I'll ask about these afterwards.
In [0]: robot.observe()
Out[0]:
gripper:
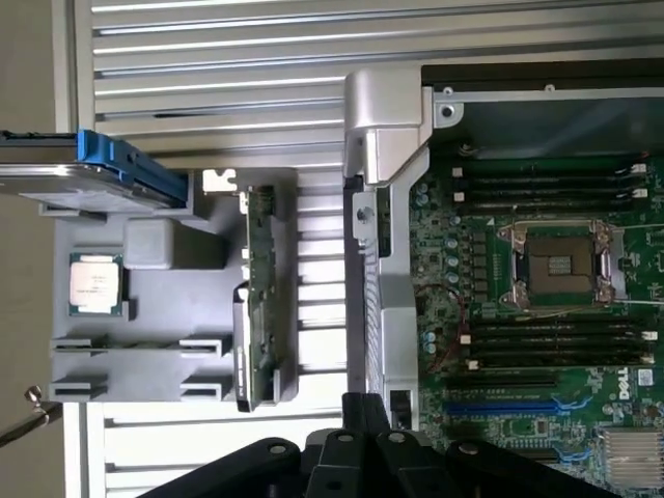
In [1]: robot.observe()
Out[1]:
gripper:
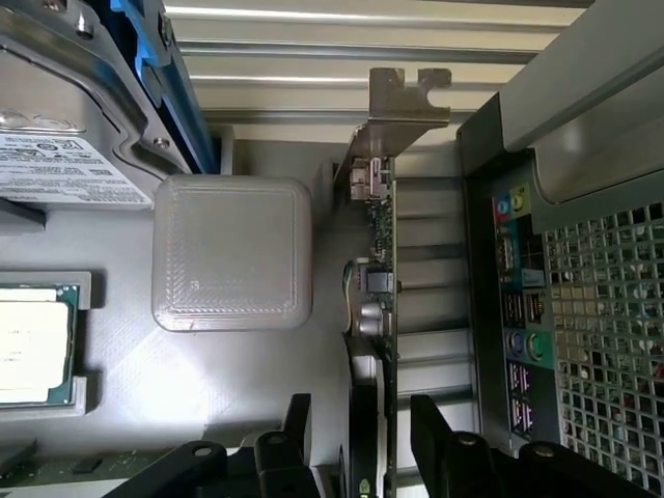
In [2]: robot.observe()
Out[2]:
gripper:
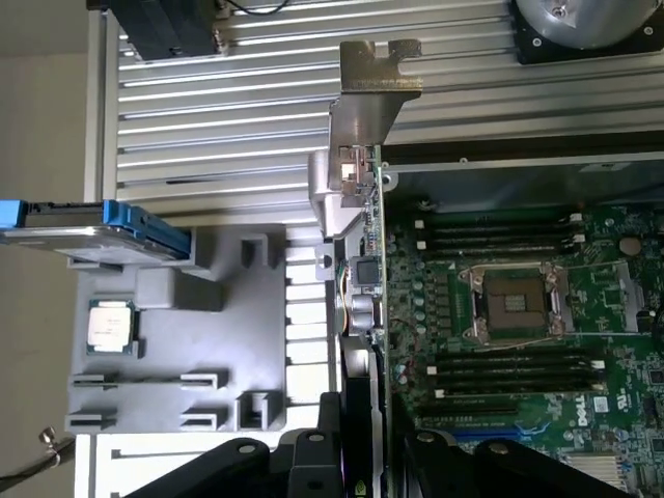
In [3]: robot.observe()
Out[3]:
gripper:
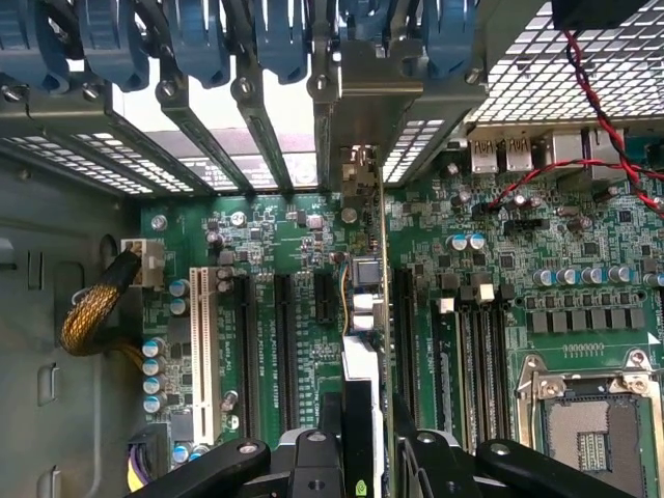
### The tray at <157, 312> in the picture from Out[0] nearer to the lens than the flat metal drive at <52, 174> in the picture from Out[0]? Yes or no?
No.

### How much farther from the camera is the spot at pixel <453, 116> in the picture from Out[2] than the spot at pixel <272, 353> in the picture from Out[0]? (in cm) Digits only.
11.3

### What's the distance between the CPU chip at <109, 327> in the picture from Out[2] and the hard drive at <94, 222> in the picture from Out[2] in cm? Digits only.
16.6

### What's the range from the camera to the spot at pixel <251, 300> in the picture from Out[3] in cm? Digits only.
21.1

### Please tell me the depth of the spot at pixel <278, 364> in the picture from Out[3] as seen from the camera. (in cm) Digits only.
21.1

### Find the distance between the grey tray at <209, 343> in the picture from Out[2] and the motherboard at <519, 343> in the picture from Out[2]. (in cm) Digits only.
30.0

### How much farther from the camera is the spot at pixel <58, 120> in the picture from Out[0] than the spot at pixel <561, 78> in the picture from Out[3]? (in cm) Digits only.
23.2

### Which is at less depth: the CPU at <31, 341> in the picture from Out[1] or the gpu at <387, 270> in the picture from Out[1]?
gpu

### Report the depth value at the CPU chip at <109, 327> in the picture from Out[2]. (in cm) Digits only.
40.3

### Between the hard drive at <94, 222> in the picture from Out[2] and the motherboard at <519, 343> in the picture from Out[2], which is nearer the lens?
hard drive

